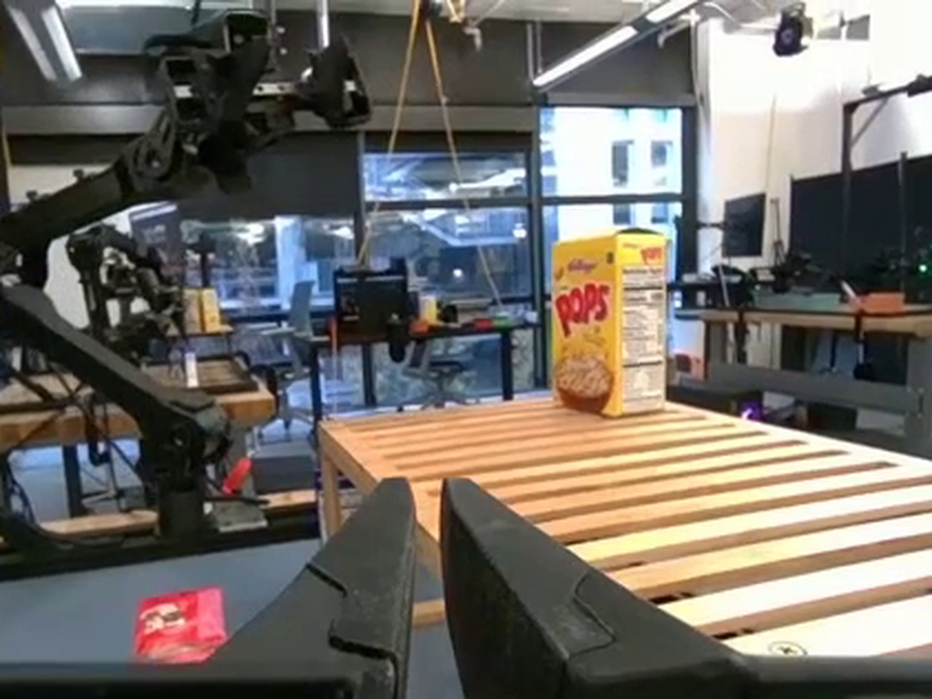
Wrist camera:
Along the approach direction, how far is the yellow cereal box near <607, 268> past the fingertips (centimetres)? 38.2 cm.
How much more must the gripper move forward for its fingers to be level with the red cereal box near <180, 633> (centimetres)? 17.0 cm.
Do we move right or left to line up with the yellow cereal box near <607, 268>? Right.
How far do I shift left or right to line up with the red cereal box near <180, 633> (centimetres)? Left 9.6 cm.
